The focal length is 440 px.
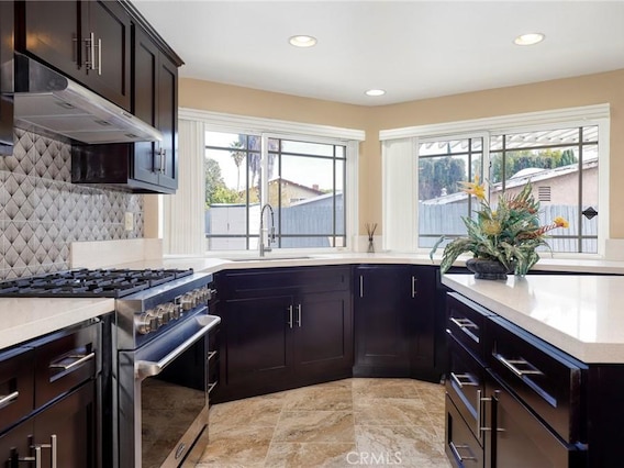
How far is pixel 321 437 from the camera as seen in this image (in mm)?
2460

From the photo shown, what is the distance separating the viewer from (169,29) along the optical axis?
8.46 ft

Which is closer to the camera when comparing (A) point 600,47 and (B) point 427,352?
(A) point 600,47

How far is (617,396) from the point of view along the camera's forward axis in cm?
90

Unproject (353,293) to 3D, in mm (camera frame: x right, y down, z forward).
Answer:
(318, 462, 3397)

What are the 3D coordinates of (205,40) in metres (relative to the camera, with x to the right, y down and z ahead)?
(-0.65, -1.19, 2.71)

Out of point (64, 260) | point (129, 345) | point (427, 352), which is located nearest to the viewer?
point (129, 345)

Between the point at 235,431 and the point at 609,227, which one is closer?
the point at 235,431

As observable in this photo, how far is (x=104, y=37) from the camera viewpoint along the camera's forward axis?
1.91 metres

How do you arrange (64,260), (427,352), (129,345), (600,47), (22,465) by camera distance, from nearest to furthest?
(22,465), (129,345), (64,260), (600,47), (427,352)

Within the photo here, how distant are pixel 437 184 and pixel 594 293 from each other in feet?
8.22

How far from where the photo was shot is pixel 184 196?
333 cm

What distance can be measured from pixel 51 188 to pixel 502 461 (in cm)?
221

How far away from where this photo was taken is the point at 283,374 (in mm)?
3121

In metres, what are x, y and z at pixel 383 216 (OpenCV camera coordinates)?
(0.66, -0.16, 4.06)

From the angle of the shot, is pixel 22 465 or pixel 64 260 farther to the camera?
pixel 64 260

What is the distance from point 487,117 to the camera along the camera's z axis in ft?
11.9

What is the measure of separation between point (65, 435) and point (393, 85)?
3183mm

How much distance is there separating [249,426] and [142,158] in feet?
5.40

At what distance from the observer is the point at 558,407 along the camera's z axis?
983 mm

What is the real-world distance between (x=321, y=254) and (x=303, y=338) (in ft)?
2.94

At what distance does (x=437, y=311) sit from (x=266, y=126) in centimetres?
200

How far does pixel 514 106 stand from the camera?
3546 millimetres
